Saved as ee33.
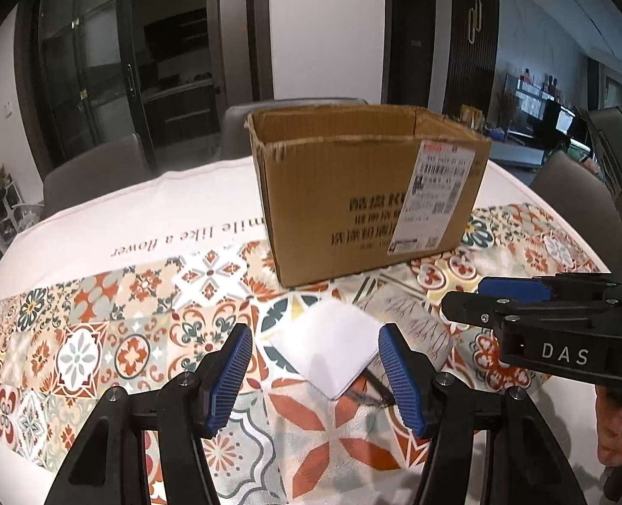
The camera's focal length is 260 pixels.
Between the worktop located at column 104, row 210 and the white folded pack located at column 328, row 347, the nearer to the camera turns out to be the white folded pack.
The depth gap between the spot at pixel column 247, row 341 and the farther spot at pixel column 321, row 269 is 14.6 centimetres.
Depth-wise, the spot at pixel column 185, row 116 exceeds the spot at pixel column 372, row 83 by 138.2 centimetres.
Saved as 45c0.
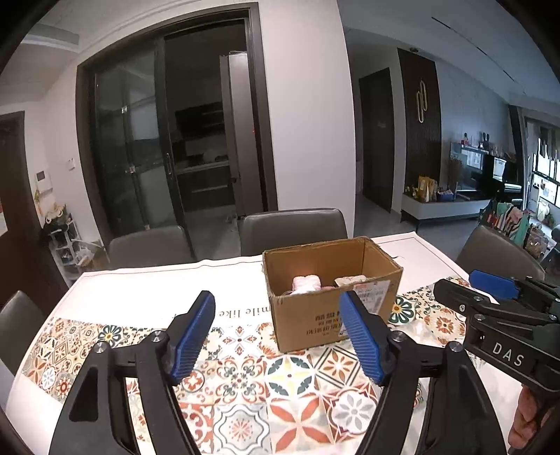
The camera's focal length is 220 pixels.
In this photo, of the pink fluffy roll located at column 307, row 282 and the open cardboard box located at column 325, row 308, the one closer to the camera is the open cardboard box.
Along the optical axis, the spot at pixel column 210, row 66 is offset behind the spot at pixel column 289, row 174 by 103.2 centimetres.
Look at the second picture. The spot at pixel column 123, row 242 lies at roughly 67.3 centimetres from the camera.
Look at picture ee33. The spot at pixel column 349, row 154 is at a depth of 18.1 centimetres.
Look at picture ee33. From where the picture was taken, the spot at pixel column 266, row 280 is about 27.8 centimetres away.
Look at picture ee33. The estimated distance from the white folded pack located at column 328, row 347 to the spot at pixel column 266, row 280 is 10.6 centimetres.
